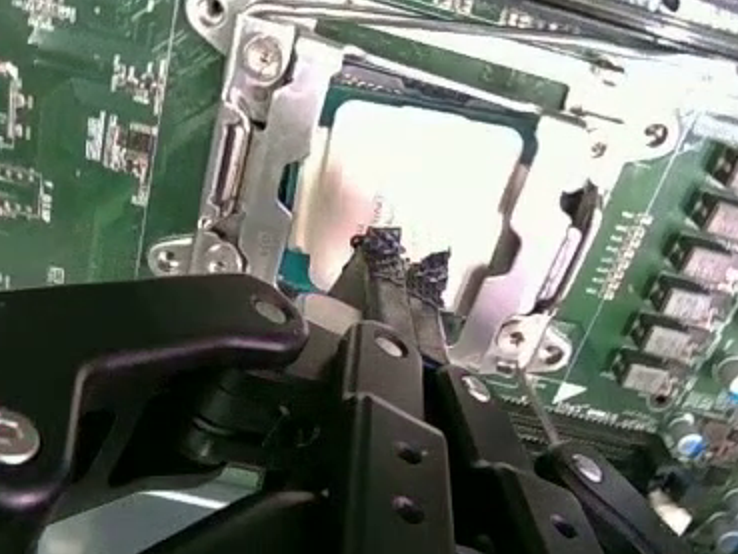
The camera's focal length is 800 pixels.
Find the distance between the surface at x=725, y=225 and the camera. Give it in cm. The camera is separated from the surface at x=725, y=225 by 17.3 cm.
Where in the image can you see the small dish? This photo doesn't show any small dish.
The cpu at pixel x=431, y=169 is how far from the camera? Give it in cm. The range from the camera to the cpu at pixel x=431, y=169 is 16.4 cm.
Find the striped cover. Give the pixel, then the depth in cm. This photo doesn't show any striped cover.
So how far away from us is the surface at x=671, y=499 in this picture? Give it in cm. The distance between the camera and the surface at x=671, y=499 comes out to 19.7 cm.
